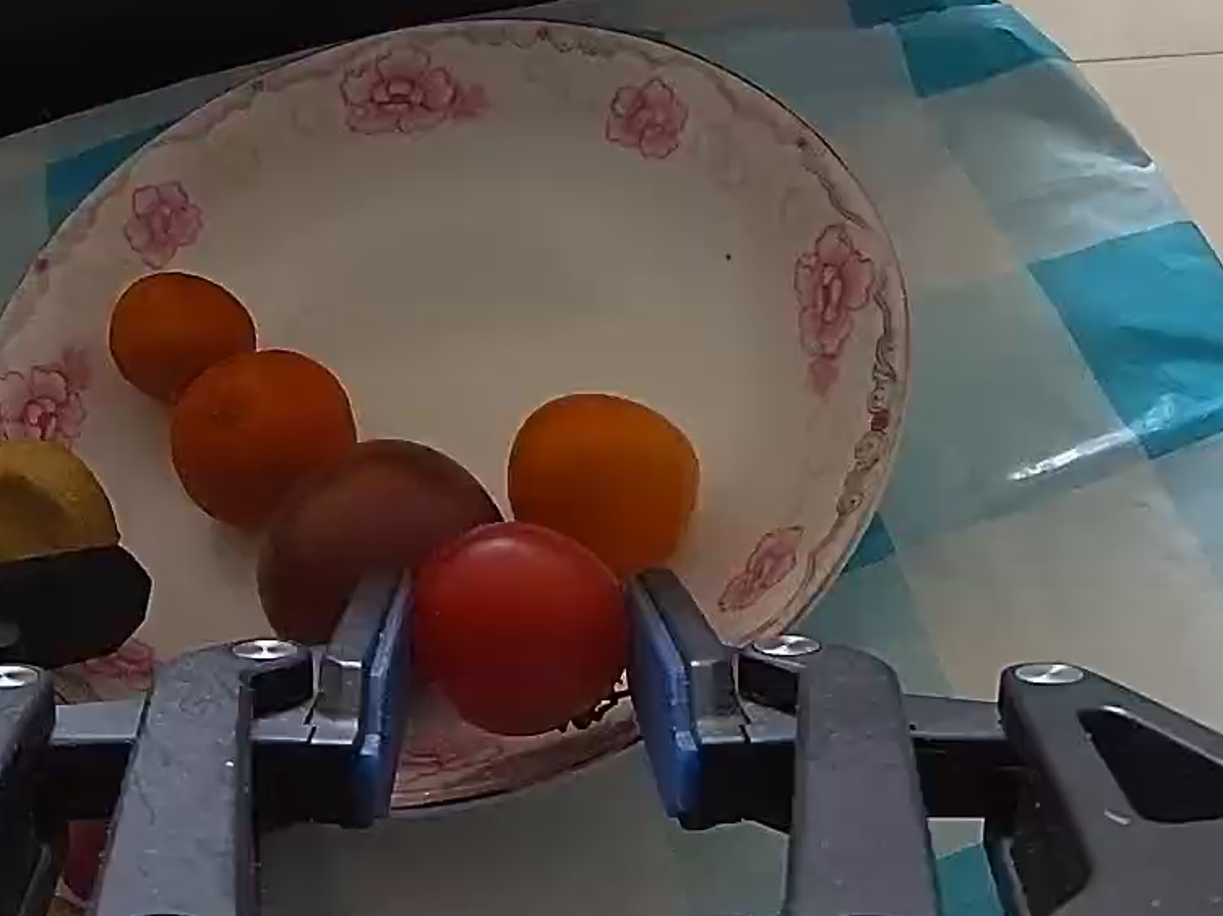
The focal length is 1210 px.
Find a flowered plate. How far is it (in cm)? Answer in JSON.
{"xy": [489, 219], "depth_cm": 26.4}
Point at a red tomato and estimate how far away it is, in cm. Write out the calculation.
Pixel: (516, 615)
Edge pixels: (519, 524), (519, 733)
Size in the image = 733 − 524 = 209 px
Actual size ≈ 2.5 cm
Distance = focal length × actual size / size in the image = 1210 × 2.5 / 209 = 14.5 cm
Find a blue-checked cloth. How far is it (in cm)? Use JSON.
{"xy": [1120, 490], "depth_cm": 20.7}
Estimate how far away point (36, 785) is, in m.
0.083
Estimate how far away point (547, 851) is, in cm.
18.3
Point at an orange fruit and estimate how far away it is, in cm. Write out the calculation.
Pixel: (605, 467)
Edge pixels: (520, 431), (688, 519)
Size in the image = √((688 − 520)² + (519 − 431)²) = 190 px
Actual size ≈ 3.1 cm
Distance = focal length × actual size / size in the image = 1210 × 3.1 / 190 = 19.7 cm
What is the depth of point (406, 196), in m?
0.270
